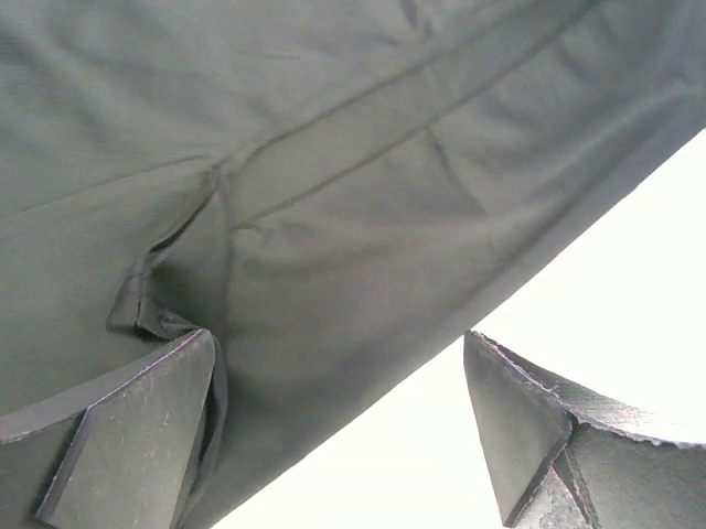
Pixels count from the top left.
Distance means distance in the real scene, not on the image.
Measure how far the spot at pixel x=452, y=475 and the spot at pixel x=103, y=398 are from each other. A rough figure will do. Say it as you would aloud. two hundred millimetres
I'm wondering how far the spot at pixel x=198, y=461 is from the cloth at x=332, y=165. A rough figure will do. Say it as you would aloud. one hundred forty-four millimetres
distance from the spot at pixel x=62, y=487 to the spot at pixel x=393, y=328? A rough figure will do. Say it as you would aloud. one hundred fifty-nine millimetres
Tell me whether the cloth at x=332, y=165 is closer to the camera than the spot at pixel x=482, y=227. yes
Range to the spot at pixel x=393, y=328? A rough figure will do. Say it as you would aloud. two hundred sixteen millimetres
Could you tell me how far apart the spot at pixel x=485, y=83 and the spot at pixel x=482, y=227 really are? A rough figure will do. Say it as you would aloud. seventy-seven millimetres
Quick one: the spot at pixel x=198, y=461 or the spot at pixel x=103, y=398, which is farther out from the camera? the spot at pixel x=198, y=461
